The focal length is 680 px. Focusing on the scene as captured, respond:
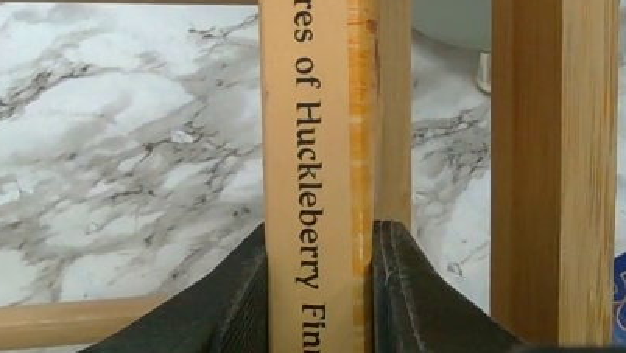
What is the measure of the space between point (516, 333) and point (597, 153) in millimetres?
43

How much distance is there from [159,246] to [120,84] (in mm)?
105

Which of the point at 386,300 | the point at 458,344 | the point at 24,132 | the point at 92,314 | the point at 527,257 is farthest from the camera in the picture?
the point at 24,132

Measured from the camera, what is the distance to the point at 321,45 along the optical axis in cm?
11.7

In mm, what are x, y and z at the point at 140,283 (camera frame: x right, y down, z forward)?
(-73, 45, 295)

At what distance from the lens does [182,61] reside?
383 millimetres

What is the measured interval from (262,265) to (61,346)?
17.7 centimetres

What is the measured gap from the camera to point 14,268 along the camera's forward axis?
294 mm

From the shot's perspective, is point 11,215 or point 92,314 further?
point 11,215

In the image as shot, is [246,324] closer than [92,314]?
Yes

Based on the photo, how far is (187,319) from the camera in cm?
9.2

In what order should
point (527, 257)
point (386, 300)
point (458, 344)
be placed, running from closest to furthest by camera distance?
point (458, 344) → point (386, 300) → point (527, 257)

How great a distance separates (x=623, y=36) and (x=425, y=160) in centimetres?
19.8

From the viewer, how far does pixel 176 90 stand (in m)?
0.369

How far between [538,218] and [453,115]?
0.855 ft

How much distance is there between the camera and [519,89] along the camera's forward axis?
0.422 ft

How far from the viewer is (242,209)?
32.5 cm

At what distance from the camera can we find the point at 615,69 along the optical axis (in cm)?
11.4

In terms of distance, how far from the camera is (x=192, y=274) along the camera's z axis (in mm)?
300

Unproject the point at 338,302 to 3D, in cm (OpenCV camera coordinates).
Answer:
(0.5, 2.2, 12.1)

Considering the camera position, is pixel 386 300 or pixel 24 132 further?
pixel 24 132

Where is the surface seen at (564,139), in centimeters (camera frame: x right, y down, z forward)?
(4.4, -0.7, 11.6)

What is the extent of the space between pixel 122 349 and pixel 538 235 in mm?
79
